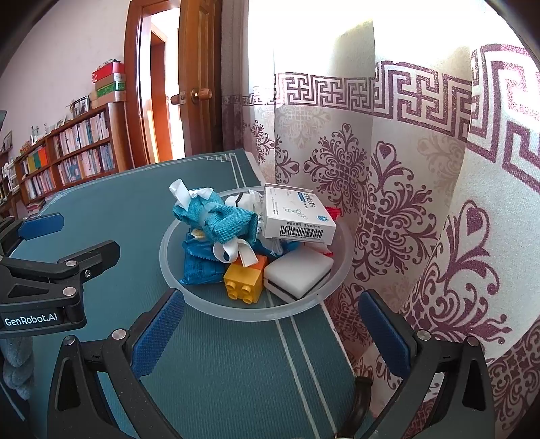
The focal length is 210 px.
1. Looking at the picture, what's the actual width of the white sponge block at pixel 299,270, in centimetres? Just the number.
6.8
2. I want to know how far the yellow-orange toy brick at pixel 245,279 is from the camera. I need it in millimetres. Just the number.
186
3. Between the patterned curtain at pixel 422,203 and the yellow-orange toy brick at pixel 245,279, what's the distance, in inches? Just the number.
6.7
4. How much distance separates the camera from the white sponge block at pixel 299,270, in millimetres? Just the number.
190
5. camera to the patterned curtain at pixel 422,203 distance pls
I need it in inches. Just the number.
5.4
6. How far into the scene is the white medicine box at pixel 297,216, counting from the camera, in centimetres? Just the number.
17.8
